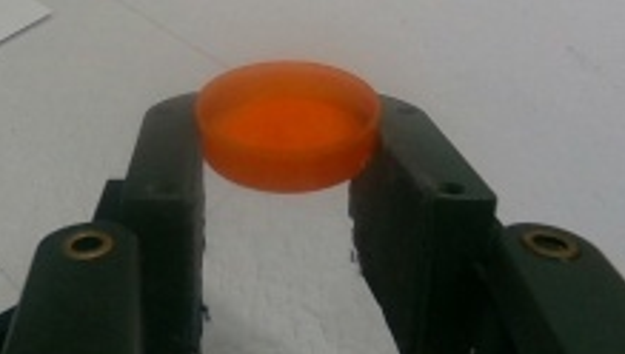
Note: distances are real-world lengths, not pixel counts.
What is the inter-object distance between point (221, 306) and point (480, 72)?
116 mm

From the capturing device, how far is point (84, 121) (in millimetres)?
177

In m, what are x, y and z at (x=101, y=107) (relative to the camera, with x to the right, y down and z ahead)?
(-0.064, -0.021, 0.181)

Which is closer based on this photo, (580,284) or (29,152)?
(580,284)

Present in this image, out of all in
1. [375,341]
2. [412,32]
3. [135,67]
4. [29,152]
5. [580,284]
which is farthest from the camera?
[412,32]

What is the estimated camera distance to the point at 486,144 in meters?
0.188

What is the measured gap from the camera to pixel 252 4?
219 mm

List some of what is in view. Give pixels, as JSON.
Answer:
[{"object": "orange cap", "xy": [283, 124]}]

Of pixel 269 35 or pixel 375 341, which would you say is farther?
pixel 269 35

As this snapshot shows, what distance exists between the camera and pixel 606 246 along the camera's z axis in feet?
0.559

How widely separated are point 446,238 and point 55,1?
0.186 m

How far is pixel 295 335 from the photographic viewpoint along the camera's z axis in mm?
145

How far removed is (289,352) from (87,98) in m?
0.098

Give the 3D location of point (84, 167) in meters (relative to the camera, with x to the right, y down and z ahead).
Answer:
(-0.064, -0.003, 0.166)

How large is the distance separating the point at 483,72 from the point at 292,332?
0.362 feet

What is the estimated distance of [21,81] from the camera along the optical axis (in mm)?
184

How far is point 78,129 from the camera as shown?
175 mm

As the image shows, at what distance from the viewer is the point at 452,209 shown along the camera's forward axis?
75mm
